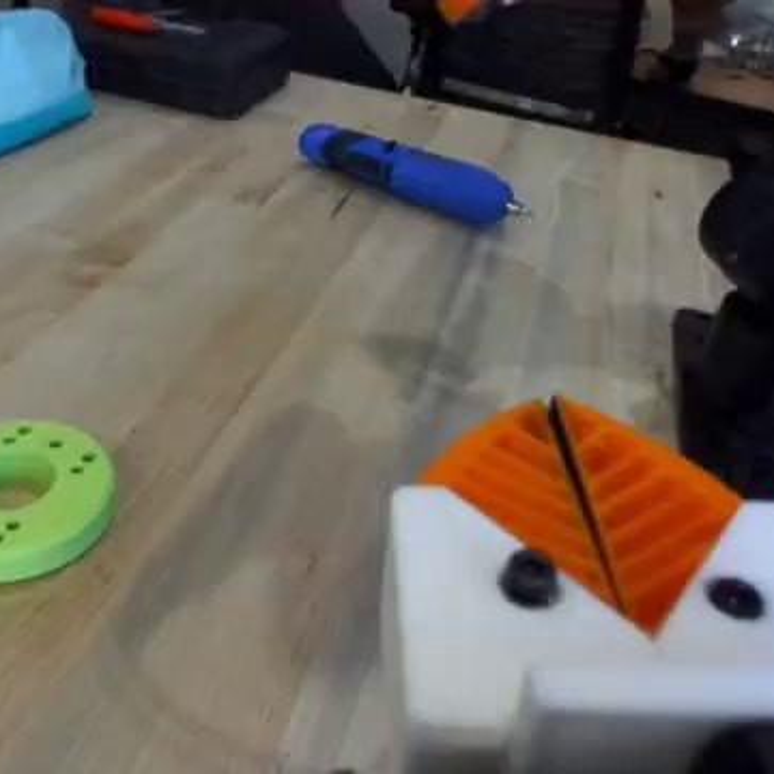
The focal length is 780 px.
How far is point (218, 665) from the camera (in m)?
0.311
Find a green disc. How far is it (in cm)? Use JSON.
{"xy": [7, 506], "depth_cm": 35.9}
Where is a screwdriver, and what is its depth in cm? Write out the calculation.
Position in the image: (433, 181)
Edge pixels: (302, 137), (526, 212)
Size in pixels = sqrt((526 - 302)^2 + (212 - 137)^2) = 236 px
Actual size: about 21.2 cm
Distance from the camera = focal length * actual size / size in pixels = 780 * 21.2 / 236 = 70.1 cm
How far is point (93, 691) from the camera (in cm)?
29.7
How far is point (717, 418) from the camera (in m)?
0.466
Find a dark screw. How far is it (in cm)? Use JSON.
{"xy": [527, 581], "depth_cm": 10.9}
